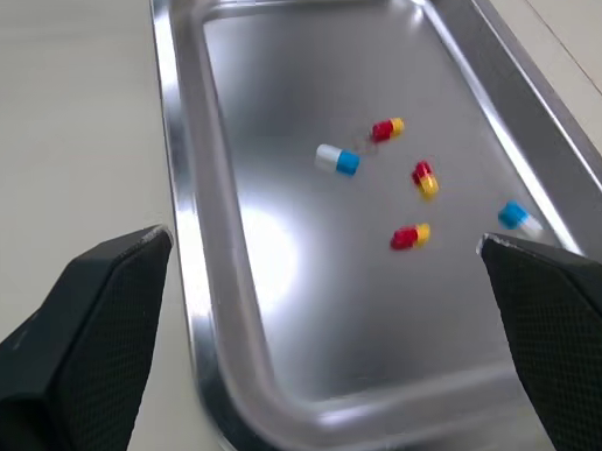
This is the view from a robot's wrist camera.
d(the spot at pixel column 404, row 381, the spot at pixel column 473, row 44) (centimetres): 21
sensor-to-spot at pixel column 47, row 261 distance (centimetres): 20
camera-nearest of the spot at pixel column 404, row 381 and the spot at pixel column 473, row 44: spot at pixel column 404, row 381
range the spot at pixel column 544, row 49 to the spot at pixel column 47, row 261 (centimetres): 33
